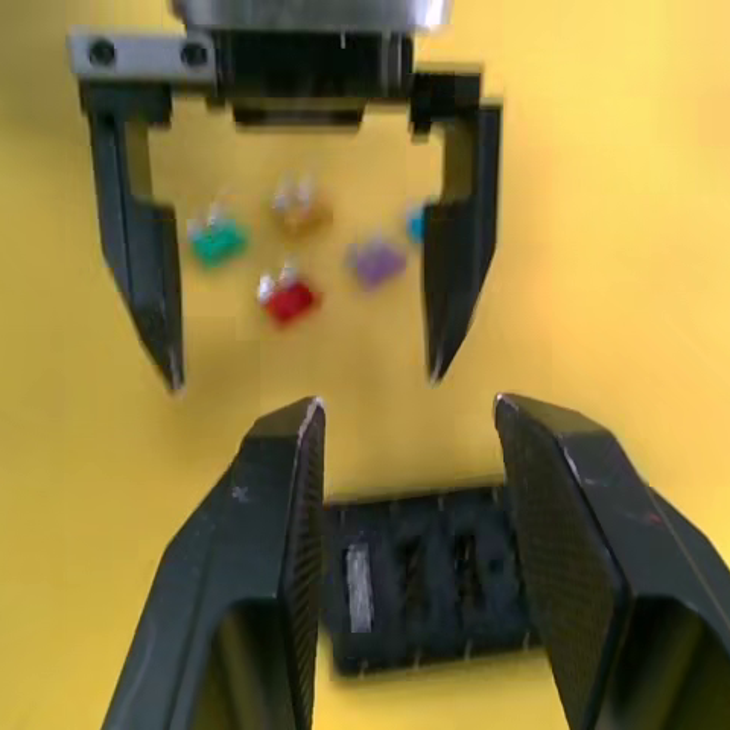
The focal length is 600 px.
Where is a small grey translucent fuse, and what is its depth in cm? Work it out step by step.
Position in the image: (359, 555)
Edges: (355, 543), (363, 631)
Size in the image = sqrt((363 - 355)^2 + (631 - 543)^2) = 88 px
Real size: about 2.3 cm
Depth = focal length * real size / size in the image = 600 * 2.3 / 88 = 15.7 cm
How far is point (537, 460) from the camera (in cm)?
7.9
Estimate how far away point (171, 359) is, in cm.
15.6
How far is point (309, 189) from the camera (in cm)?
22.1
